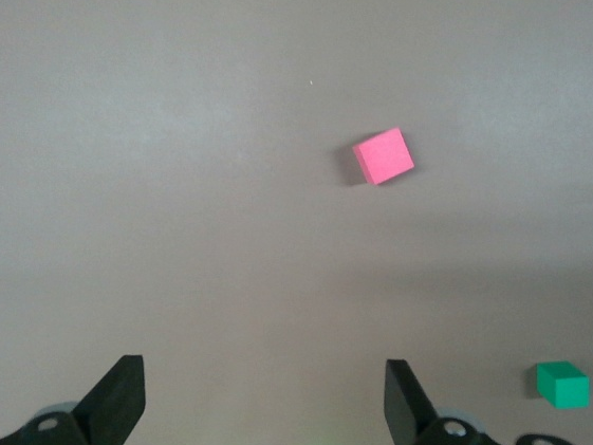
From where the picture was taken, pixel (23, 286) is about 25.6 inches away.
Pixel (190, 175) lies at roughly 24.5 inches from the camera.
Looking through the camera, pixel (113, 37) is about 23.3 inches away.
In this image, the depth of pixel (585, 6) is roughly 22.9 inches.
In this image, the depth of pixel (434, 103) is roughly 23.7 inches.
